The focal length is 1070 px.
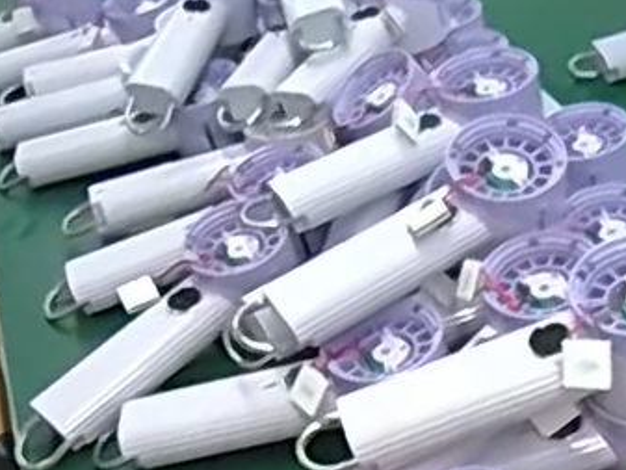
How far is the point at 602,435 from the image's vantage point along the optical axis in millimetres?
497

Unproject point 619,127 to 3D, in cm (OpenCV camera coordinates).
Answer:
(20.0, -7.0, 68.6)

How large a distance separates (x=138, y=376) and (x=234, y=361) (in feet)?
0.18

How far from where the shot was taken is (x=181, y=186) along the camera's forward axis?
0.73m

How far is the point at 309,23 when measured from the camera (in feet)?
2.44

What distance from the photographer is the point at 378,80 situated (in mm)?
712

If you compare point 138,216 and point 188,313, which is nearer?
point 188,313

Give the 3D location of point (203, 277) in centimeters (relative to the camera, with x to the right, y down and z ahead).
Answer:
(-6.4, 2.5, 62.7)

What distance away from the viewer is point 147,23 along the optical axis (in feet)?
2.95

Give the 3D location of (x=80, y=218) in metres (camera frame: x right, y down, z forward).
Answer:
(-0.161, -0.011, 0.749)

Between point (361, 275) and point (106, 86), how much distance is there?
1.183 ft

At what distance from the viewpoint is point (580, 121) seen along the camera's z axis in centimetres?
69.6

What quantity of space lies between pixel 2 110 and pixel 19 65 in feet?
0.27

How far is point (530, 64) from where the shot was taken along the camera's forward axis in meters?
0.65

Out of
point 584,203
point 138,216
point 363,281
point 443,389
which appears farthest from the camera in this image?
point 138,216

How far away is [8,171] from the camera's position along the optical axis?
2.712 feet

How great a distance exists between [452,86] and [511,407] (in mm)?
261

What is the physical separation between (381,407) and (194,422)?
127 millimetres

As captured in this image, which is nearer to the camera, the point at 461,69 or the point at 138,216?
the point at 461,69

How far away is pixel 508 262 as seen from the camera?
0.56 meters

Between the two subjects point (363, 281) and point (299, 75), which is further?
point (299, 75)

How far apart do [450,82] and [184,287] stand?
0.21 metres

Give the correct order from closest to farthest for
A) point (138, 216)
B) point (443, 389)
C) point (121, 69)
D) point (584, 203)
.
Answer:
point (443, 389), point (584, 203), point (138, 216), point (121, 69)
